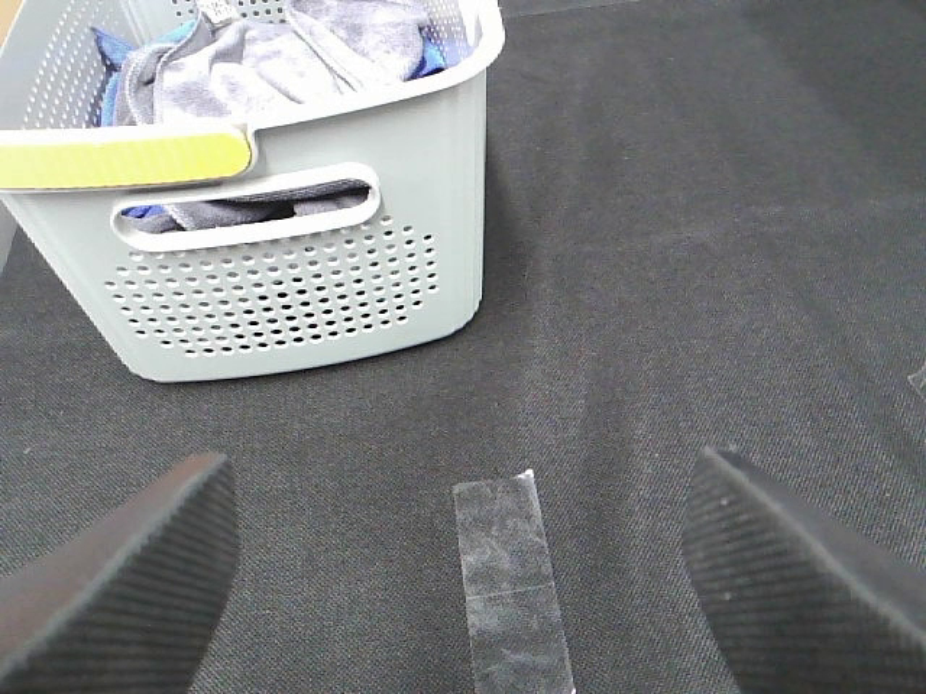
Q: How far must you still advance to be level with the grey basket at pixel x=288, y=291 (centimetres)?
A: 26.4 centimetres
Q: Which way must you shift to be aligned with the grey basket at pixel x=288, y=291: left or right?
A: left
